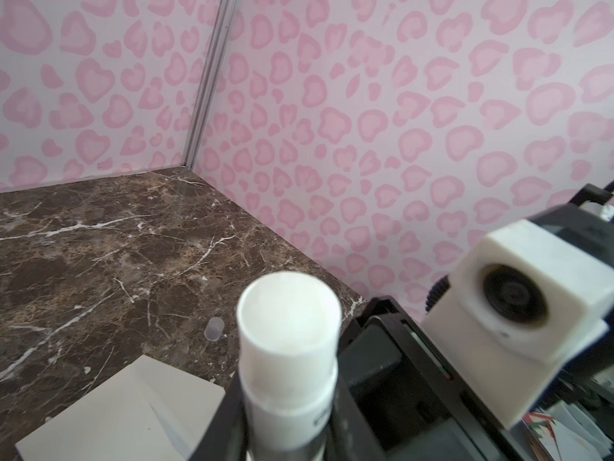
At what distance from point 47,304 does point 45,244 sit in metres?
0.113

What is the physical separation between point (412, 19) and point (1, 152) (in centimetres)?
82.3

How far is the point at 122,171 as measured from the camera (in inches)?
24.72

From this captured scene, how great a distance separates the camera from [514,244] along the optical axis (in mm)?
94

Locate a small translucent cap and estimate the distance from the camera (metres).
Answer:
(215,328), 0.389 metres

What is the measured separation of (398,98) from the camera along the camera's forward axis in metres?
0.618

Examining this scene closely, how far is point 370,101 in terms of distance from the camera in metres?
0.637

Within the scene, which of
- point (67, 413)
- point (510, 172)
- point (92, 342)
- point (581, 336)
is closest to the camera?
point (581, 336)

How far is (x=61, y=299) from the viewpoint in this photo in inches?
12.86

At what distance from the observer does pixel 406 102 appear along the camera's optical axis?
2.023ft

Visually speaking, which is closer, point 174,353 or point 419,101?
point 174,353

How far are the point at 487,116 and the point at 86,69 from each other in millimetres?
810

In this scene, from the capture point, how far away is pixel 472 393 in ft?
0.417

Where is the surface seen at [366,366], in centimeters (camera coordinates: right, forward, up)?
(2.7, 12.4, -5.9)

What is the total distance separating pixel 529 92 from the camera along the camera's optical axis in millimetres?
551

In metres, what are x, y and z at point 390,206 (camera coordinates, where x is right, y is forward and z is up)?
(0.212, 0.690, 0.059)

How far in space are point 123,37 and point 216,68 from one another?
258mm

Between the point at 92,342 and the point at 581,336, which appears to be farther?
the point at 92,342
